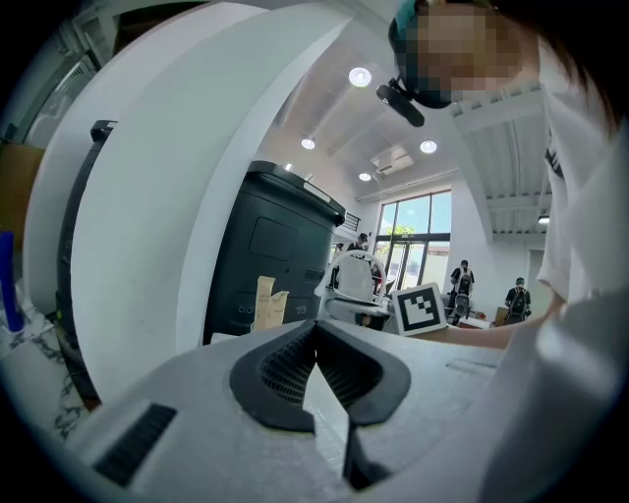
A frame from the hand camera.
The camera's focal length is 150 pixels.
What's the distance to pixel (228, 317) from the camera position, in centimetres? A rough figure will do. 42 centimetres
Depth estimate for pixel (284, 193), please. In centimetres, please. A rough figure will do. 51 centimetres
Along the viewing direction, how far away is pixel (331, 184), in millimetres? 5972 millimetres
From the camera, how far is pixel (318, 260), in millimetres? 642 millimetres
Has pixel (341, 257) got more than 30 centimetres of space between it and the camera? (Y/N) Y
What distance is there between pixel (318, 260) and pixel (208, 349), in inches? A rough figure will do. 23 inches
